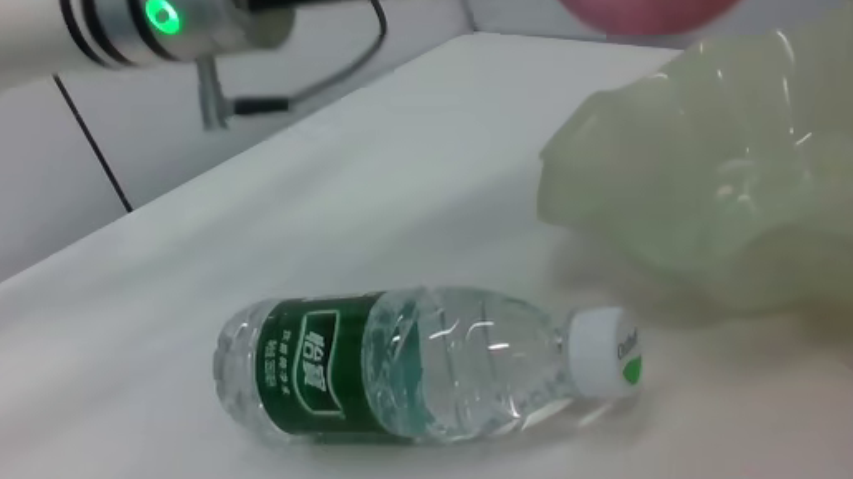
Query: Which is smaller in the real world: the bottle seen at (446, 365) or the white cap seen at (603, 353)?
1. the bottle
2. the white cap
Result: 2
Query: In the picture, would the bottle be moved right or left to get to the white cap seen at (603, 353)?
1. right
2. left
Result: 1
